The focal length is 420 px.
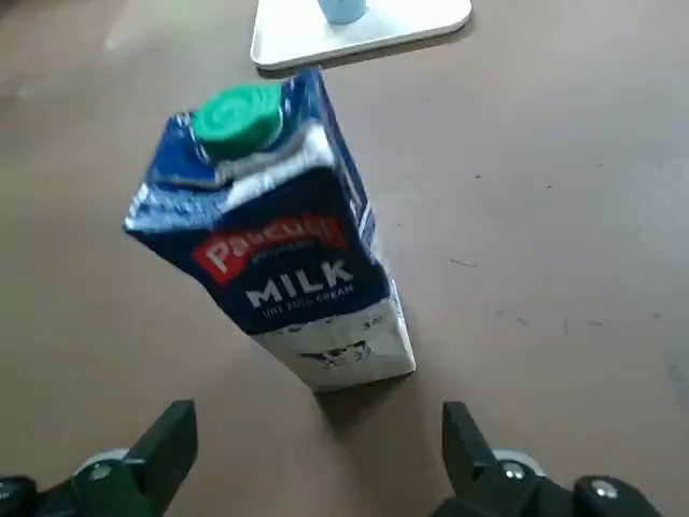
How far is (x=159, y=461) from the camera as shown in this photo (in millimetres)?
114

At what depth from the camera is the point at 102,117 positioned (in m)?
0.53

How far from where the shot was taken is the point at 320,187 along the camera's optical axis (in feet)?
0.41

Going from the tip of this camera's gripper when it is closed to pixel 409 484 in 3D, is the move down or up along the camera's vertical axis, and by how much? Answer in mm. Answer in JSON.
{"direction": "down", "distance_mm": 78}

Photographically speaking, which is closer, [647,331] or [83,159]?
[647,331]

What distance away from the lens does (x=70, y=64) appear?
62.6 cm

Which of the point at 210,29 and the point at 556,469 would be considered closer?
the point at 556,469

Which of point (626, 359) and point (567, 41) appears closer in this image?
point (626, 359)

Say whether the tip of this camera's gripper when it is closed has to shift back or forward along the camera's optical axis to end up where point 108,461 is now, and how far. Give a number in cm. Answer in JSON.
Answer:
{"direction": "back", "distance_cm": 5.3}

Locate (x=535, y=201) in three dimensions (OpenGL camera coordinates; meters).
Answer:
(0.151, 0.046, -0.330)

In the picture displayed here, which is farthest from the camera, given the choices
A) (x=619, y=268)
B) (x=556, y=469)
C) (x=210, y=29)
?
(x=210, y=29)

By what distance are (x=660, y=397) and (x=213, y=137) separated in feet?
0.91

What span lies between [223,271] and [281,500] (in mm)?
177

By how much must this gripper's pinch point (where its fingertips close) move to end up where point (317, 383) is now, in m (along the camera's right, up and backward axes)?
(-0.010, -0.024, -0.108)

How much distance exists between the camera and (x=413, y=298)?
0.31 meters

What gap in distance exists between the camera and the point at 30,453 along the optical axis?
307 millimetres

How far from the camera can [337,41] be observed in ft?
1.62

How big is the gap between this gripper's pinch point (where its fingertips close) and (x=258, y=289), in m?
0.05

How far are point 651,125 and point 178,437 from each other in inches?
16.18

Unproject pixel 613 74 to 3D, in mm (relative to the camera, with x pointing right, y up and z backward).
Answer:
(248, 172, -383)

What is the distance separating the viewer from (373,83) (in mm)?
449

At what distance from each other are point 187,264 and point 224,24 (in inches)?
22.49

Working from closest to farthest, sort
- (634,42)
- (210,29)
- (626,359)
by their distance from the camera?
(626,359)
(634,42)
(210,29)

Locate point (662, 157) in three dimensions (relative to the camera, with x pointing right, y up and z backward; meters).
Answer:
(0.250, 0.081, -0.326)

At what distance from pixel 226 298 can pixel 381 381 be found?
0.492 feet

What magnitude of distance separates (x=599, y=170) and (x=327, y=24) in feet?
1.22

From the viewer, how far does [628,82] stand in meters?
0.38
